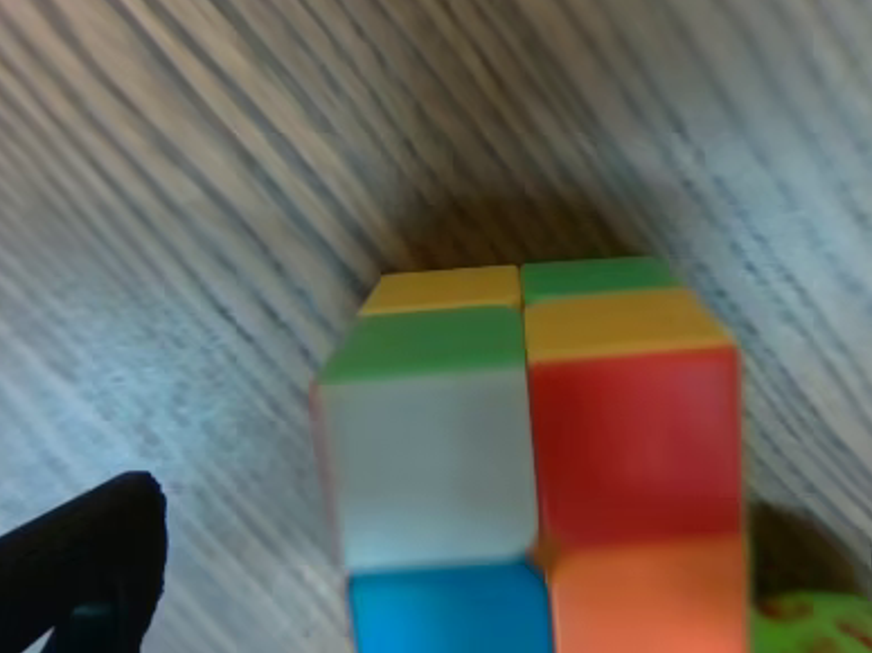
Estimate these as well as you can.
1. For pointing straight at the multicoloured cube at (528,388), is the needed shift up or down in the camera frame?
up
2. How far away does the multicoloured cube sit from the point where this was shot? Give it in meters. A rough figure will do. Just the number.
0.08
